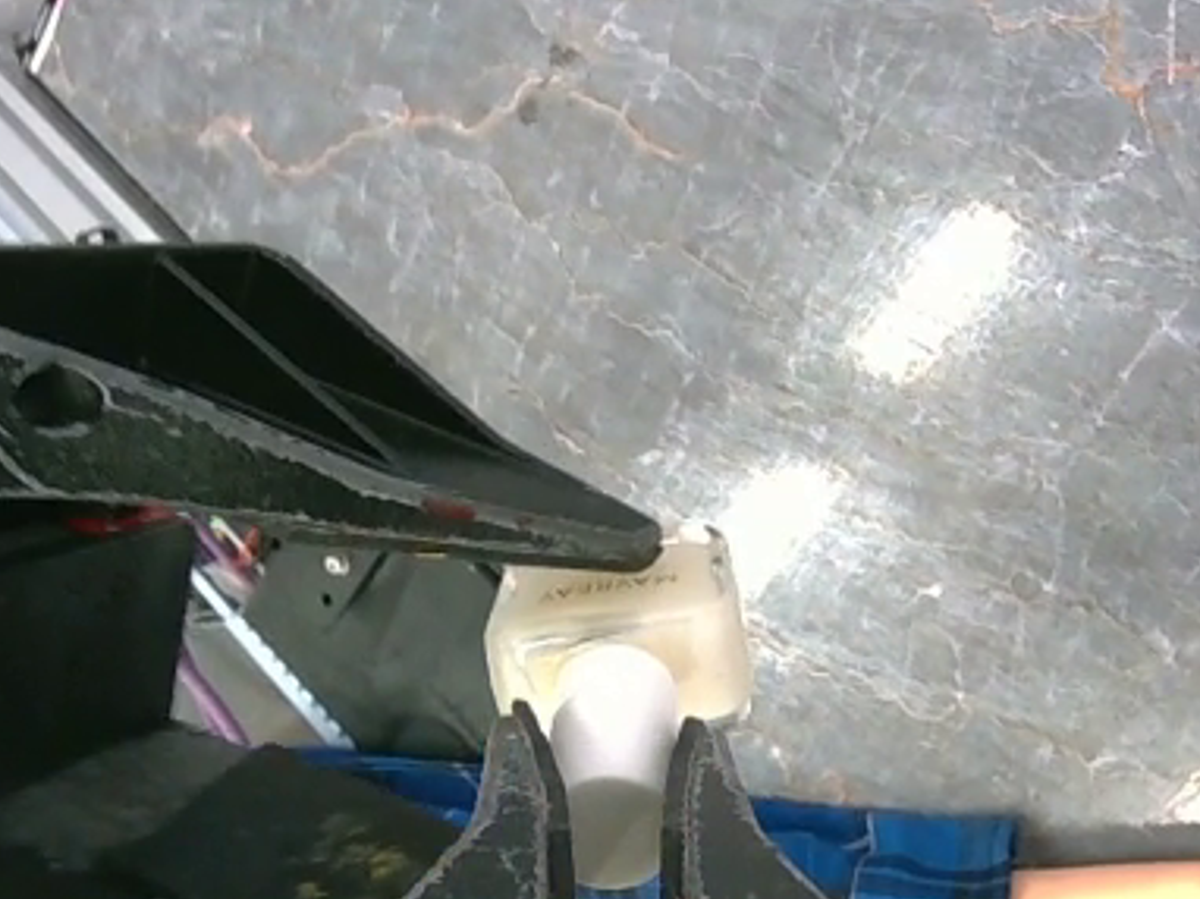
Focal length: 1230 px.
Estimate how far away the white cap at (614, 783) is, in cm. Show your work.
True span ~ 3.1 cm
Endpoints: (614, 645), (614, 887)
Apparent span = 887 - 645 = 242 px
Depth = focal length * true span / apparent span = 1230 * 3.1 / 242 = 15.8 cm
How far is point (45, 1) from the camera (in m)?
0.653
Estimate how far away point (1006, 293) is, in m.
0.436
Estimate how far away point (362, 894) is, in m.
0.187
